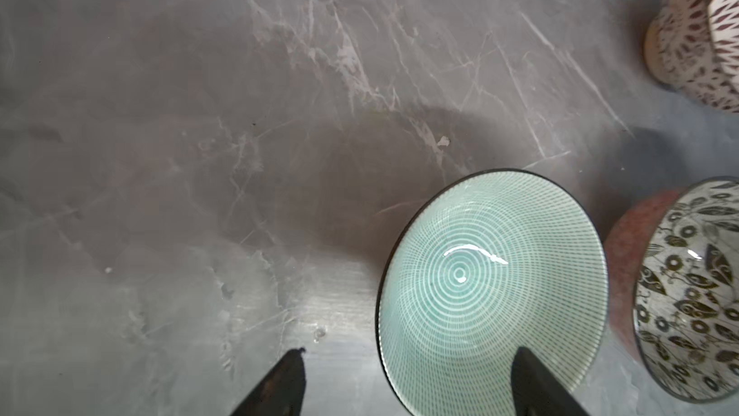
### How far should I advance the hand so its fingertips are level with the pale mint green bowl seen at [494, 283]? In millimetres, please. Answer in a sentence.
The forward distance from the fingertips along the gripper's axis to the pale mint green bowl seen at [494, 283] is 79 millimetres.

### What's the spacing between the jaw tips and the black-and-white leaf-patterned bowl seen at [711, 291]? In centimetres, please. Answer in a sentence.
Measured at the fingertips, my distance to the black-and-white leaf-patterned bowl seen at [711, 291] is 23.1 centimetres.

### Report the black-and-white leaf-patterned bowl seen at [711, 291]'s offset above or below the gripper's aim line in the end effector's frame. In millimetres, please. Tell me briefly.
The gripper should go 60 millimetres down.

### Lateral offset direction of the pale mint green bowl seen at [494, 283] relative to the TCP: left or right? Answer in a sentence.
Measured against the claw, the pale mint green bowl seen at [494, 283] lies right.

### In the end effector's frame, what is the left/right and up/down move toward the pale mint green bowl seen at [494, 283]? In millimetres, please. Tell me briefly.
Shift 50 millimetres right and 41 millimetres down.

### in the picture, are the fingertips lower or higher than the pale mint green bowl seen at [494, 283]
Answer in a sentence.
In the picture, the fingertips appear lower than the pale mint green bowl seen at [494, 283].

